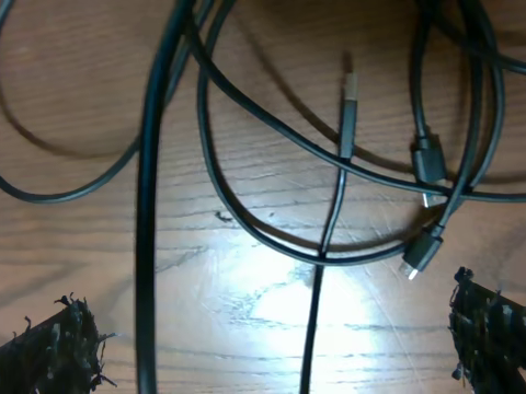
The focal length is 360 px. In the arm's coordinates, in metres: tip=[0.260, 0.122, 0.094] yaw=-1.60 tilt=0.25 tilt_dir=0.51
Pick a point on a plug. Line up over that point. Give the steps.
Plug: at (421, 251)
Going straight down, the gripper lands at: (288, 217)
Error right in the picture ≈ 0.068 m
Error up in the picture ≈ -0.011 m
Picture right, in the arm's axes = (cos(yaw), sin(yaw)) = (cos(-1.60), sin(-1.60)) = (-0.029, -1.000)
Picture up, in the arm's axes = (-sin(yaw), cos(yaw)) = (1.000, -0.029)
Move = error right × picture right + error up × picture up = 0.068 × (-0.029, -1.000) + (-0.011) × (1.000, -0.029) = (-0.013, -0.068) m
Goal = tip + move = (0.260, 0.122) + (-0.013, -0.068) = (0.247, 0.054) m
Length of the move = √((-0.013)² + (-0.068)²) = 0.069 m
Lined up to begin with (within 0.02 m)? 0.069 ≥ 0.02, so no
